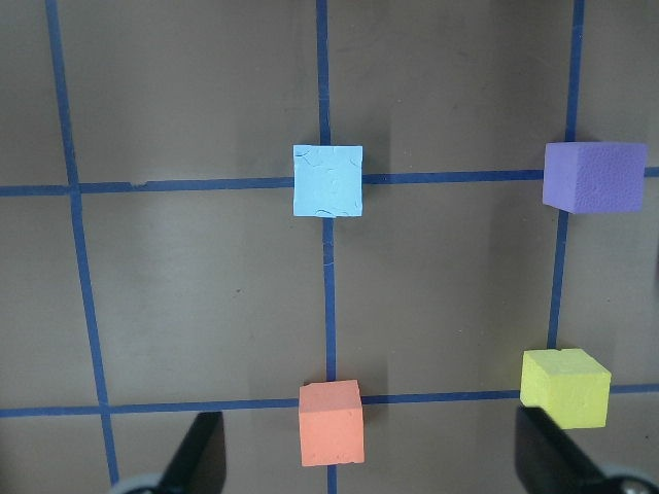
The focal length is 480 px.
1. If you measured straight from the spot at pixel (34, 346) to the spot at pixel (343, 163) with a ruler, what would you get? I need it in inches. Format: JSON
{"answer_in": 14.8}
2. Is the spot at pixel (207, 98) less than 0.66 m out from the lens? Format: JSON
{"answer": true}
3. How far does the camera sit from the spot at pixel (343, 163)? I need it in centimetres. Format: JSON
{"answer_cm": 40.4}
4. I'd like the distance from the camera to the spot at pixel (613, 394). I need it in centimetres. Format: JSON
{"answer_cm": 52.9}
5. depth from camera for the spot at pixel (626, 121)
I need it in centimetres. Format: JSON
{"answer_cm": 46.2}
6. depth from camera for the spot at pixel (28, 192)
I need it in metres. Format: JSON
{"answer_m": 0.460}
